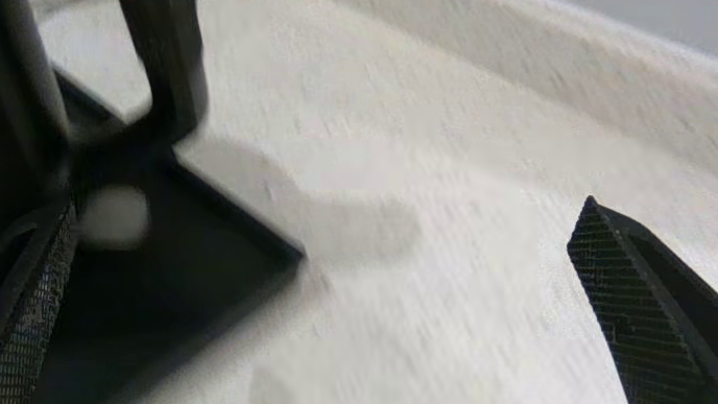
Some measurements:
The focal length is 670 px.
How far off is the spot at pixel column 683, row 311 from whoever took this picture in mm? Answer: 103 mm
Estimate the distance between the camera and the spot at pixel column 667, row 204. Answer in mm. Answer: 313 mm
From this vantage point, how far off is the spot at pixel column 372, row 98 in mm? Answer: 358 mm
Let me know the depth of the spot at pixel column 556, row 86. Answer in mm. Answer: 360 mm
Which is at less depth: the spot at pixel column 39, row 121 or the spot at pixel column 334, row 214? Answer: The spot at pixel column 39, row 121
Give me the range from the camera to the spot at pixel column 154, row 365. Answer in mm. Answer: 218 mm
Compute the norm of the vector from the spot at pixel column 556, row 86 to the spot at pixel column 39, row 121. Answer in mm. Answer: 253 mm
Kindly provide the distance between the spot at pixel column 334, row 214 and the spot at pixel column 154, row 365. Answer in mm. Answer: 106 mm
